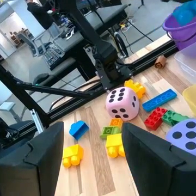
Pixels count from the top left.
(1) Depth estimate for the surface at <88, 73>, please. I need it in centimetres.
Solution: 114.0
(2) What's the 3D distance the pink die near <122, 102> to the surface at <161, 146>? I need it in centimetres.
Solution: 44.7
(3) Calculate the distance from the surface at <54, 79> to the purple die near <194, 137>. I need it in centimetres.
Solution: 86.3
(4) Depth to the surface at <182, 131>, please. I need it in centimetres.
Solution: 36.0
(5) Looking at this photo, would you say the pink die near <122, 102> is nearer to the camera than the purple die near <194, 137>? Yes or no?
Solution: No.
(6) please estimate depth for the surface at <54, 79>
I need it in centimetres.
Solution: 105.8
(7) Looking at this photo, is the surface at <161, 146> or the surface at <118, 112> farther from where the picture was taken?
Solution: surface at <118, 112>
(8) For this image, determine the depth of the surface at <163, 42>. I need it in centimetres.
Solution: 79.6
